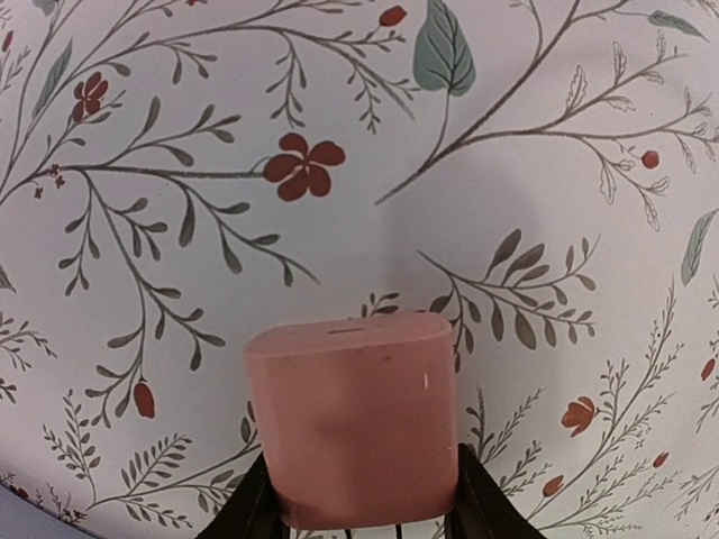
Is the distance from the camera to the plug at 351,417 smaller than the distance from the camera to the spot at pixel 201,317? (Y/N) Y.
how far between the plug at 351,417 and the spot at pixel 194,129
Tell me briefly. Somewhere around 0.081 metres.
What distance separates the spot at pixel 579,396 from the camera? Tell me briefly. Around 0.094 metres.
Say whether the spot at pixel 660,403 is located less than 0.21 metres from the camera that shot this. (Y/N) Y.
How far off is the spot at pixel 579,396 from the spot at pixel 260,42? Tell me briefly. Straight line: 0.134 metres.
